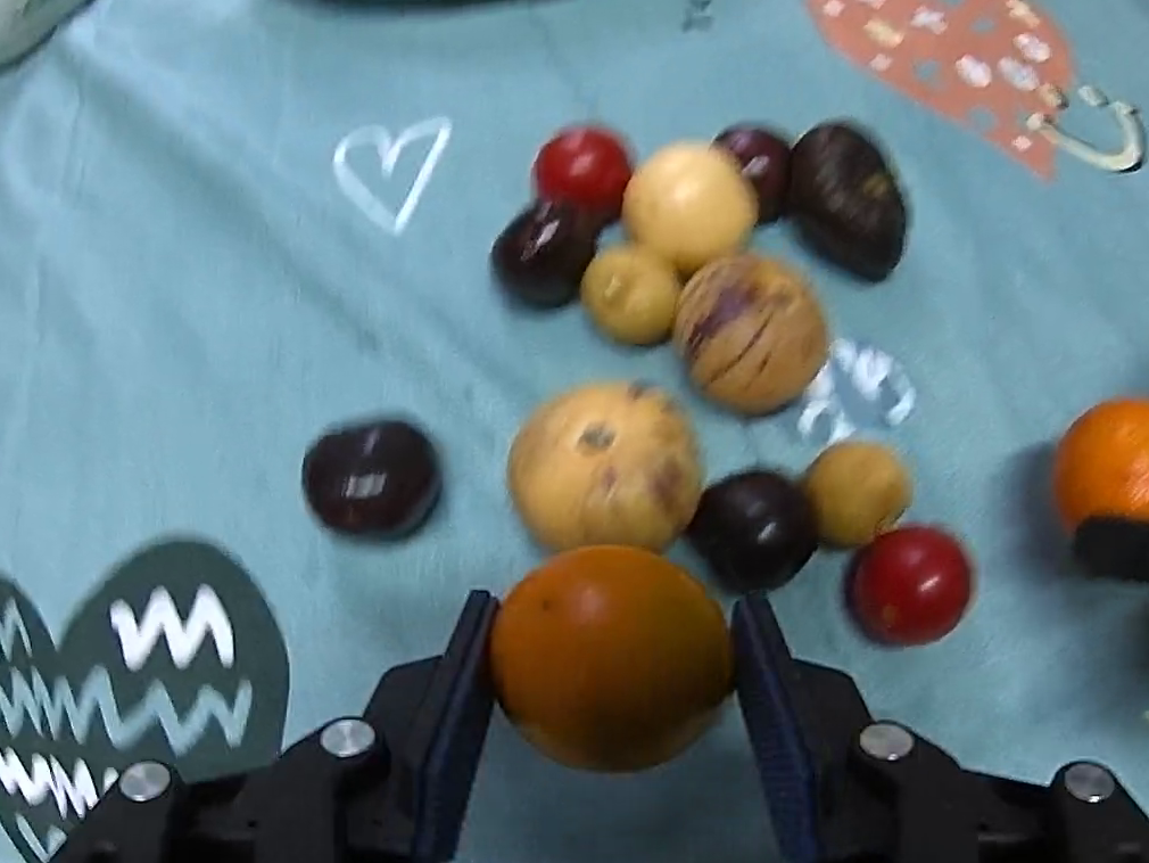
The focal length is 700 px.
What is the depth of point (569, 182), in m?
0.197
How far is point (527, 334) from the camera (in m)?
0.198
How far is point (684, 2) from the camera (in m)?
0.262
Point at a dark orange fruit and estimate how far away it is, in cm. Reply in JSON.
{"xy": [612, 658], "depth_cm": 9.8}
